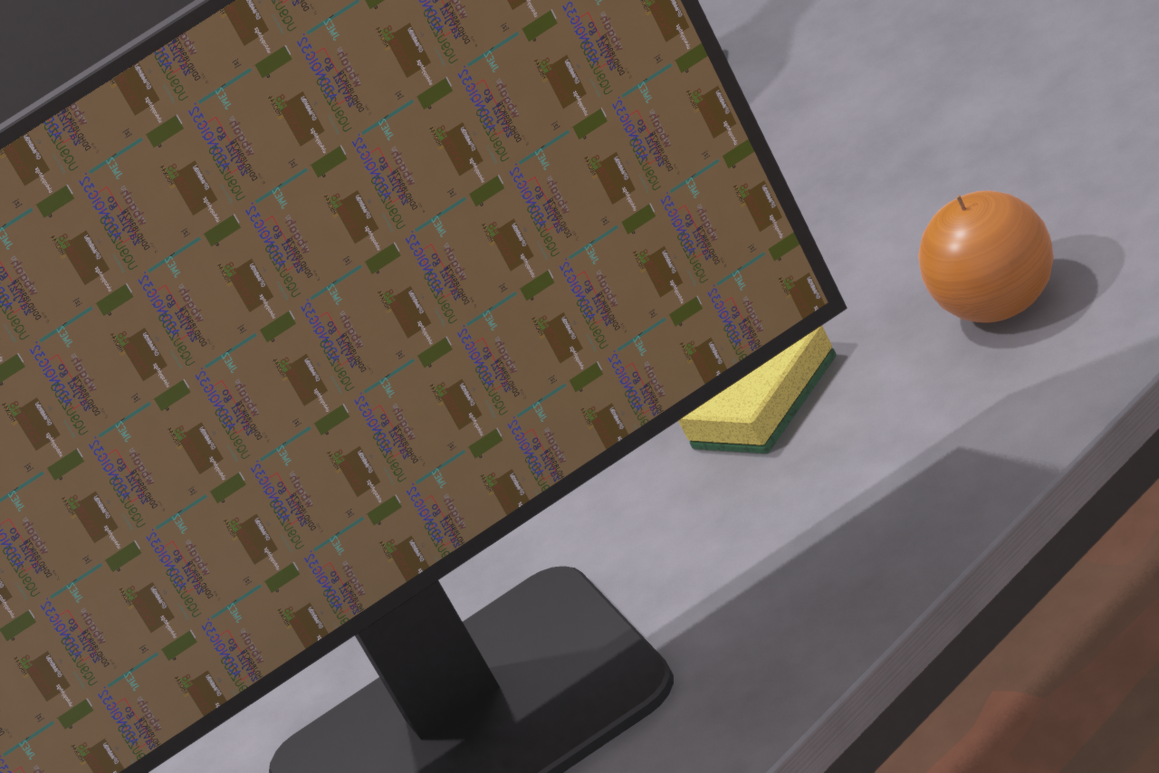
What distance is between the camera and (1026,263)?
2.589 metres

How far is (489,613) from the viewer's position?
259.9 cm

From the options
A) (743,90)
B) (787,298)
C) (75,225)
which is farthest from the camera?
(743,90)

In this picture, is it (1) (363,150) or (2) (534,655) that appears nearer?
(1) (363,150)

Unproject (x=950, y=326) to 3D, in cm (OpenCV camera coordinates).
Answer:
(22.4, -3.6, 264.9)

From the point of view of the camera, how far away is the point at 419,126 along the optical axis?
2.361 metres

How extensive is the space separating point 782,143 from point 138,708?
68.2 cm

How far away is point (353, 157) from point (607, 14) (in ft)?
0.525

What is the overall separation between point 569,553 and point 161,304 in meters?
0.390

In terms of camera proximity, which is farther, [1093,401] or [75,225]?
[1093,401]

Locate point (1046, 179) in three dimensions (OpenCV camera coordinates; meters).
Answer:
(0.291, -0.129, 2.728)

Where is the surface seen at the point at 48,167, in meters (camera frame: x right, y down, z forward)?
(-0.277, -0.114, 2.282)

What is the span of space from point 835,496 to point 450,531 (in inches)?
9.53

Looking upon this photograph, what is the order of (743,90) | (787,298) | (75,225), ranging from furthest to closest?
1. (743,90)
2. (787,298)
3. (75,225)

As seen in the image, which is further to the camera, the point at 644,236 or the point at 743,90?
the point at 743,90

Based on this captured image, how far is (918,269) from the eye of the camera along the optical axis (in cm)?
271.0

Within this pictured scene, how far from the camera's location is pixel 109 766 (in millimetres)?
2440

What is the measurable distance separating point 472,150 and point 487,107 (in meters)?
0.026

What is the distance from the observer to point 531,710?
2.510 metres

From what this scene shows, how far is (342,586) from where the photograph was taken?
245.6 centimetres

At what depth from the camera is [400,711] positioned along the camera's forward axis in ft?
8.347

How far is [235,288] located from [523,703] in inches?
12.76

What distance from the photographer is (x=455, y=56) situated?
7.722 feet
